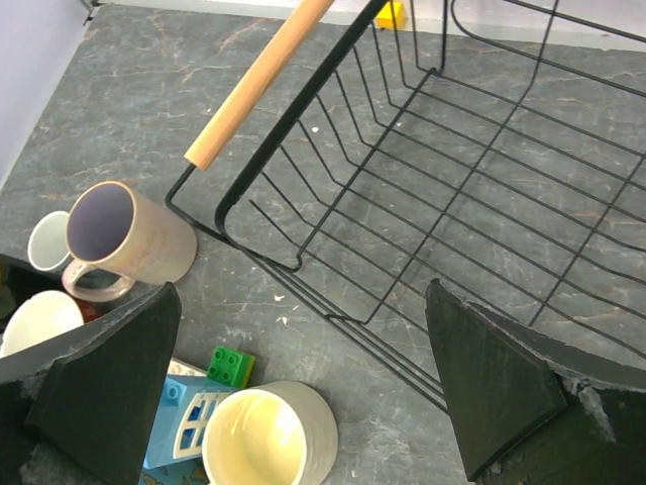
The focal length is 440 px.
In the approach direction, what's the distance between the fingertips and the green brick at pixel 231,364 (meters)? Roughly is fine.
0.09

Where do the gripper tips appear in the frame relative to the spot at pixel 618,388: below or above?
above

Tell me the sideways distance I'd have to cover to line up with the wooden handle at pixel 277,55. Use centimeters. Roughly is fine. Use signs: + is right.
-2

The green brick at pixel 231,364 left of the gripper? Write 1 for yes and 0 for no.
1

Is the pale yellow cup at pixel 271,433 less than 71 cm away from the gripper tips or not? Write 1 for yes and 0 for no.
1

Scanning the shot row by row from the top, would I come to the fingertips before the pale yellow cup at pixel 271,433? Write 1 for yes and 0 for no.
1

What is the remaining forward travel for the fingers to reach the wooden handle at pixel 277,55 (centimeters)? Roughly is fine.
22

